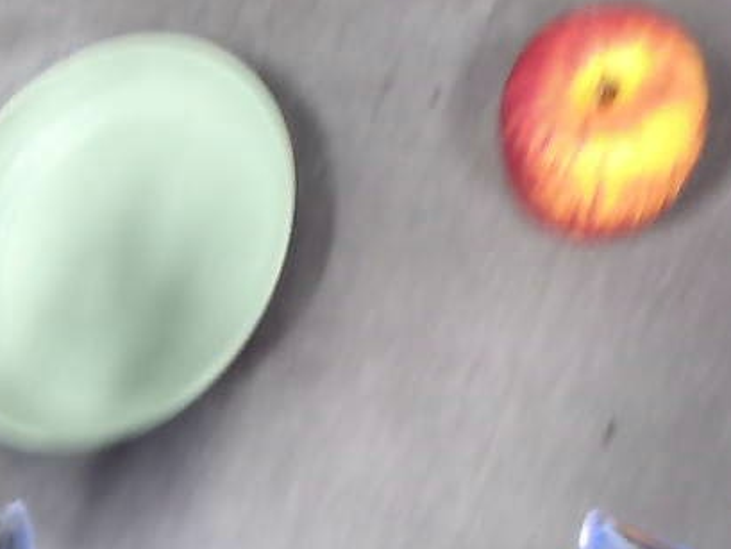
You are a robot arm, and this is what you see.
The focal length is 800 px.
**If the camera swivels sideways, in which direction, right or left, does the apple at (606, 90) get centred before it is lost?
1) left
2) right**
2

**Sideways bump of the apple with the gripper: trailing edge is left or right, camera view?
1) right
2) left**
2

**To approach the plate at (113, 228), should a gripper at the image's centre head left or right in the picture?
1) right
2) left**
2

